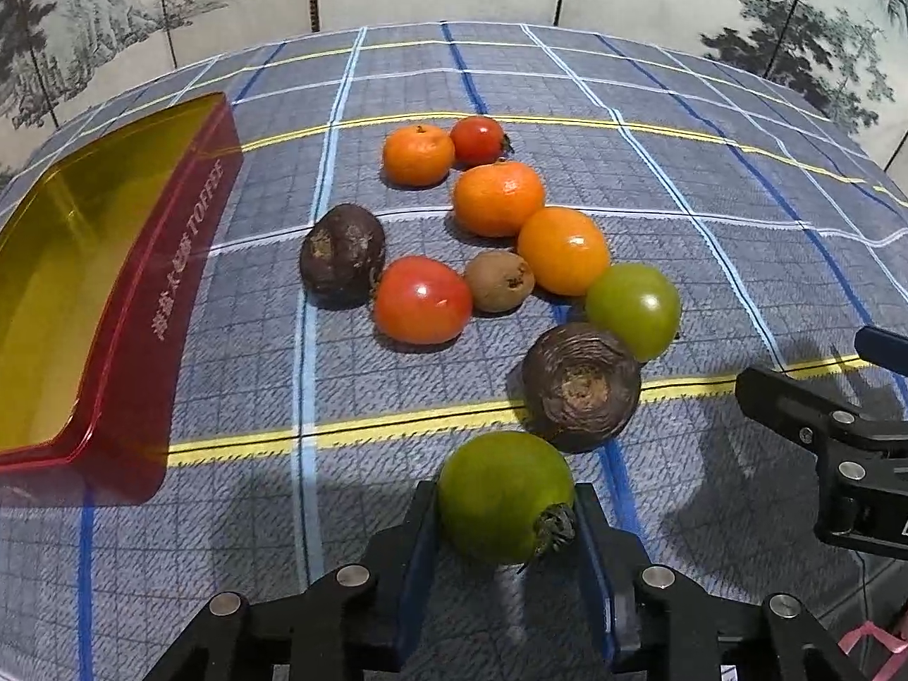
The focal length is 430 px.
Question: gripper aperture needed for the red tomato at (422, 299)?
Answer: 3.5 centimetres

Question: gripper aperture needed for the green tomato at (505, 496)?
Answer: 3.5 centimetres

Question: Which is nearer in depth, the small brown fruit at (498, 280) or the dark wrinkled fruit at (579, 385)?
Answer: the dark wrinkled fruit

